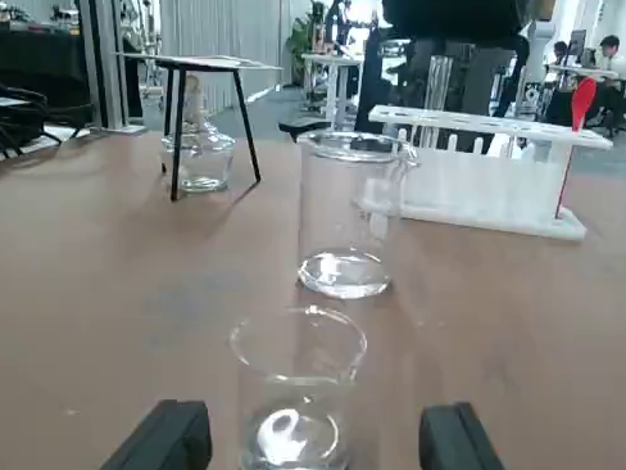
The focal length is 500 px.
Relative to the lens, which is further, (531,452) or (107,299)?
(107,299)

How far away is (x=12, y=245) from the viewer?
0.387 metres

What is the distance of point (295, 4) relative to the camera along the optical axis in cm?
567.3

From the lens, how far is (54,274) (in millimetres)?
348

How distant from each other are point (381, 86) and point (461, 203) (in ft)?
3.675

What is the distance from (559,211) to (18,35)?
464.0 cm

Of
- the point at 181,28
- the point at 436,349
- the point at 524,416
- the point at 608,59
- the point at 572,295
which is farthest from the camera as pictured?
the point at 608,59

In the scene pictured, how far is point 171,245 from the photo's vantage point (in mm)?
402

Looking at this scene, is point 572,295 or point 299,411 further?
point 572,295

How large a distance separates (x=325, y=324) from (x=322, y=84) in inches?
230.74

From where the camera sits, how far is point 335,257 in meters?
0.329

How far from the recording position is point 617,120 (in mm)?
5822

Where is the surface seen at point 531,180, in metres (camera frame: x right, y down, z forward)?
(0.215, -0.054, 0.474)

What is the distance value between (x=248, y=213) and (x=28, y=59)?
14.672 ft

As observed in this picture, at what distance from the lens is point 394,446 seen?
0.211 m

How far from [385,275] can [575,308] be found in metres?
0.137

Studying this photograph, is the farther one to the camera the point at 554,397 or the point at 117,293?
the point at 117,293

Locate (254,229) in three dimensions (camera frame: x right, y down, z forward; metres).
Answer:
(-0.051, -0.005, 0.445)

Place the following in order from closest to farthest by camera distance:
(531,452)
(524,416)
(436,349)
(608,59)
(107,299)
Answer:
(531,452), (524,416), (436,349), (107,299), (608,59)

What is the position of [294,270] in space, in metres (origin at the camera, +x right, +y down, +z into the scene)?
(-0.013, 0.026, 0.372)

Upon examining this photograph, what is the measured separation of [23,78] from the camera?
4193 millimetres

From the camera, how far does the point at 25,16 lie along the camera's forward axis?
525.3cm

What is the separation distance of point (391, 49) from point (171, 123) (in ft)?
3.611
